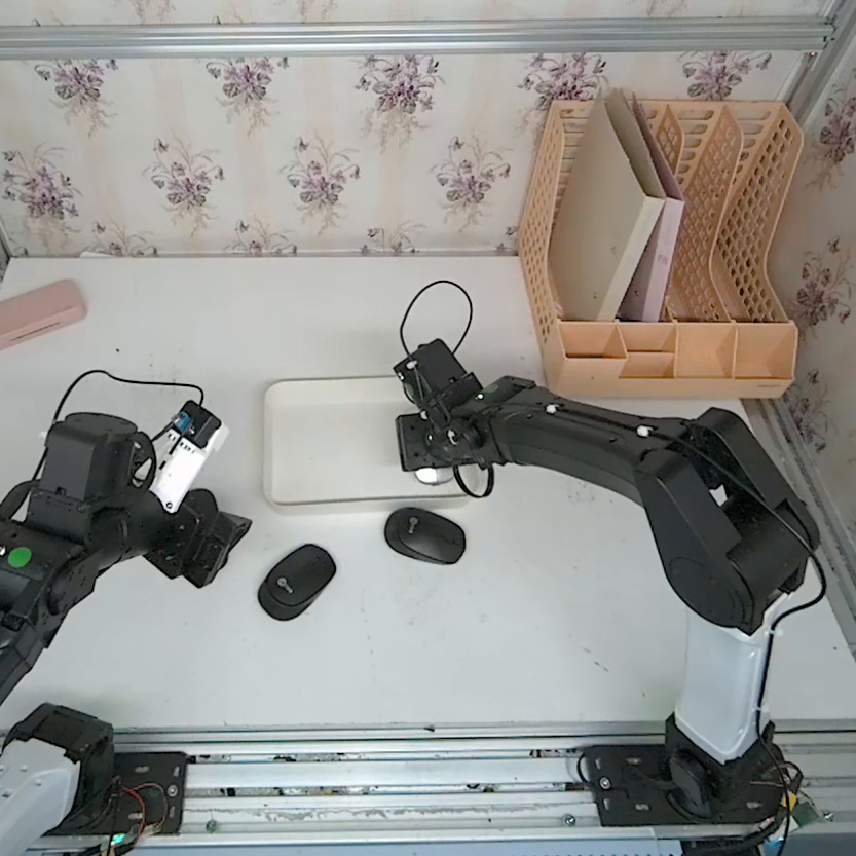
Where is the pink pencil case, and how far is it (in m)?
(10, 320), 1.115 m
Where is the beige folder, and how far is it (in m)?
(606, 201), 1.009 m
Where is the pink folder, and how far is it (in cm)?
(647, 299), 100.6 cm
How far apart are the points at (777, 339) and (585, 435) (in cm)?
61.1
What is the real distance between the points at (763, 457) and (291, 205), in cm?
81.6
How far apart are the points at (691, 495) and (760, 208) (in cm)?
75.8
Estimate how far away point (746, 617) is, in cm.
49.8
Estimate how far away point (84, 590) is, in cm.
54.7
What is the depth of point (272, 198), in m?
1.192
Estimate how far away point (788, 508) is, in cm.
52.5
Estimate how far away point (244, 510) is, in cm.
95.5
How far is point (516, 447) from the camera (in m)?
0.670
